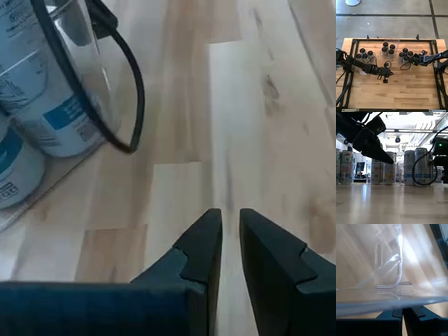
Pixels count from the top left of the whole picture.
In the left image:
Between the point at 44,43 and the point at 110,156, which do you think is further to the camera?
the point at 110,156

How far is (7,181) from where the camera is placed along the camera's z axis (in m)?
0.221

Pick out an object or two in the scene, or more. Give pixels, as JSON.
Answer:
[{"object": "black cable", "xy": [139, 91]}]

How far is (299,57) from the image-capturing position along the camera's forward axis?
26.0 centimetres

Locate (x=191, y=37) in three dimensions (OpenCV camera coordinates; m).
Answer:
(0.025, -0.134, 0.310)

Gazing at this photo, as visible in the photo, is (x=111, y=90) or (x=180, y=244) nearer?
(x=180, y=244)

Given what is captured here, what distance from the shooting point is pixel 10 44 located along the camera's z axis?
0.177 m

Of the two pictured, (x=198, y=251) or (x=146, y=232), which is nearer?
(x=198, y=251)

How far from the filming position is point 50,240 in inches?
8.31

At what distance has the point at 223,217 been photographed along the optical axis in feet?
0.627

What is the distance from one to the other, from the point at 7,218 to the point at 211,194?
0.147 metres

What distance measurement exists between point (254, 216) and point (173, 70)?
221 millimetres

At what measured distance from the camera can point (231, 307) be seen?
160 millimetres

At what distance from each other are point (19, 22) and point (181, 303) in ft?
0.610

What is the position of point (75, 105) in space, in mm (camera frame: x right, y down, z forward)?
(-63, -43, 217)

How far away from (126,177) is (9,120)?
8.4 cm

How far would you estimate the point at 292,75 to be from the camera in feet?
0.818

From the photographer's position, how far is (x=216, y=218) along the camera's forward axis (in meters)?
0.094
